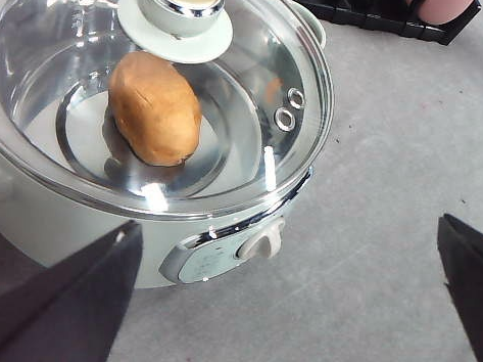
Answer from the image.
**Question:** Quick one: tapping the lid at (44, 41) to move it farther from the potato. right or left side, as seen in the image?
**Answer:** right

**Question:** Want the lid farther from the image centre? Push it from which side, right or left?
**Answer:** right

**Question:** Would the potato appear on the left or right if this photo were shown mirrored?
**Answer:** right

